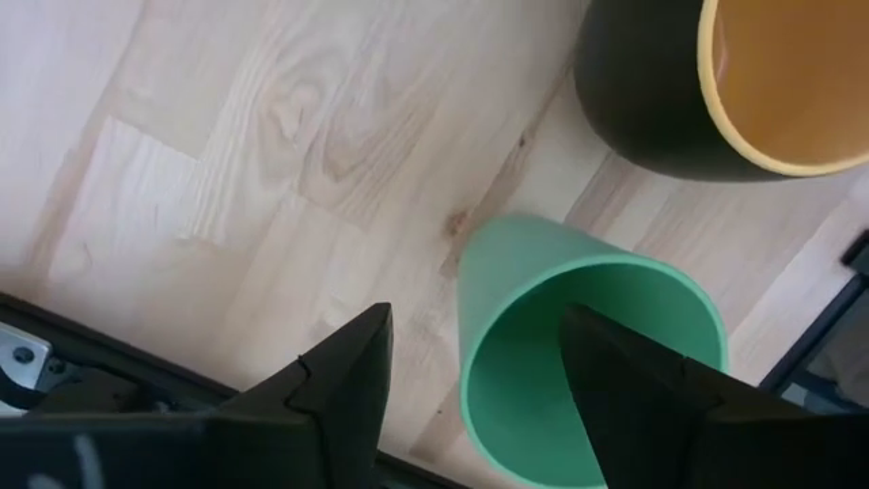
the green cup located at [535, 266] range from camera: 5 in.
